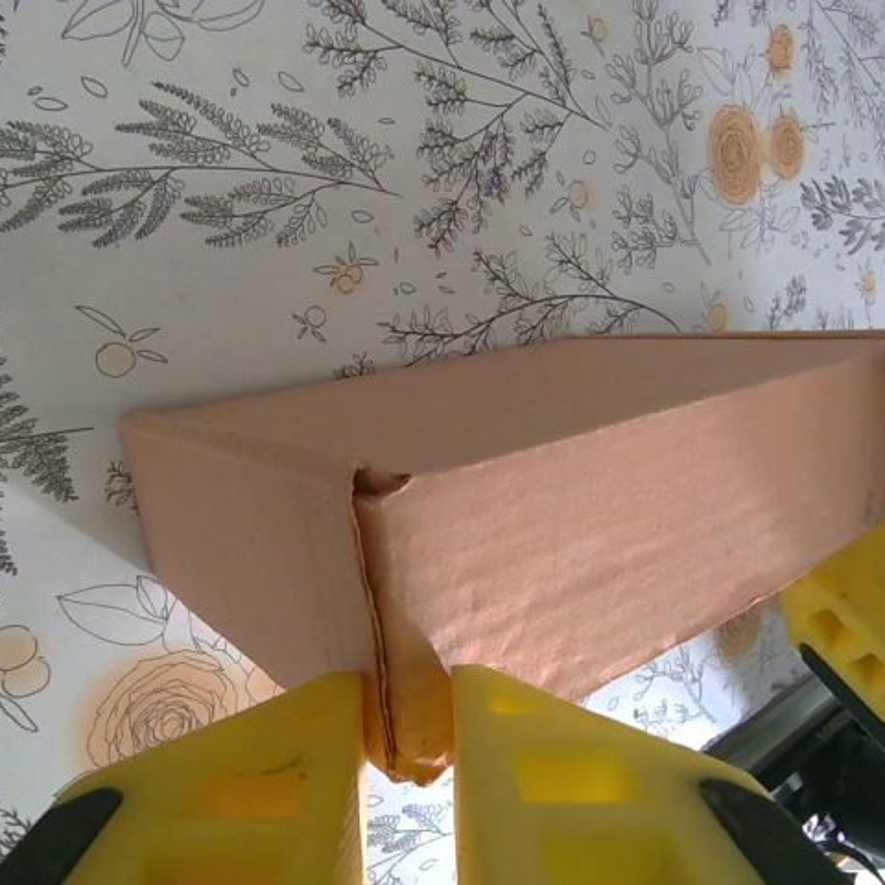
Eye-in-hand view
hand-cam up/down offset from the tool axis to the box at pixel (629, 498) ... Up: 0.016 m
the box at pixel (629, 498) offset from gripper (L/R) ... Right: 0.034 m
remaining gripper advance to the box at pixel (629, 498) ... 0.027 m
